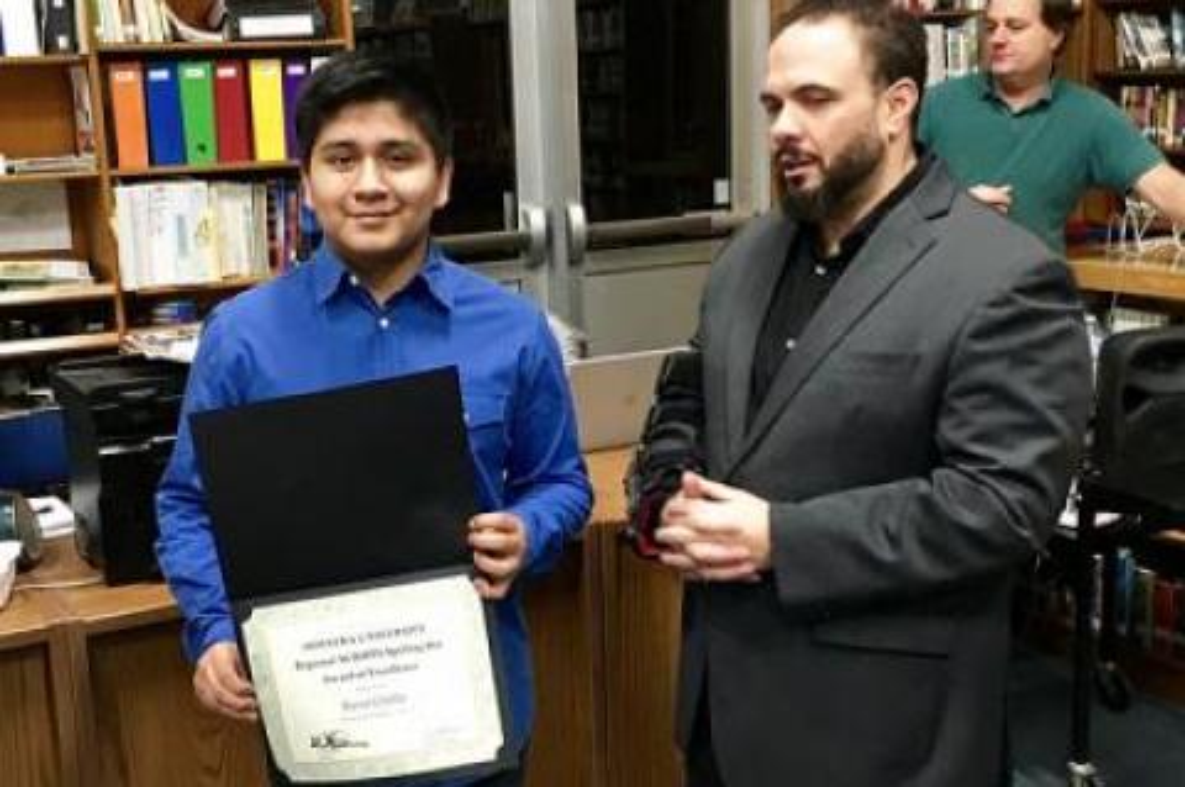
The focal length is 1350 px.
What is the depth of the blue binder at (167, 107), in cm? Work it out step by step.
Edges: (160, 62), (168, 165)
Real size ≈ 32.9 cm
Size in pixels = √((168 − 160)² + (165 − 62)²) = 103 px
Distance = focal length × real size / size in pixels = 1350 × 32.9 / 103 = 431.2 cm
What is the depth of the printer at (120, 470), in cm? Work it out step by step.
Edges: (140, 355), (108, 584)
Real size ≈ 37.1 cm
Size in pixels = √((140 − 108)² + (584 − 355)²) = 231 px
Distance = focal length × real size / size in pixels = 1350 × 37.1 / 231 = 216.8 cm
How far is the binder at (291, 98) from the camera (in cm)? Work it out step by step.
Edges: (297, 59), (290, 158)
Real size ≈ 32.8 cm
Size in pixels = √((297 − 290)² + (158 − 59)²) = 99 px
Distance = focal length × real size / size in pixels = 1350 × 32.8 / 99 = 447.3 cm
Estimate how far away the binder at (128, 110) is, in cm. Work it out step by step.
Edges: (124, 62), (132, 171)
Real size ≈ 34.4 cm
Size in pixels = √((132 − 124)² + (171 − 62)²) = 109 px
Distance = focal length × real size / size in pixels = 1350 × 34.4 / 109 = 426.1 cm
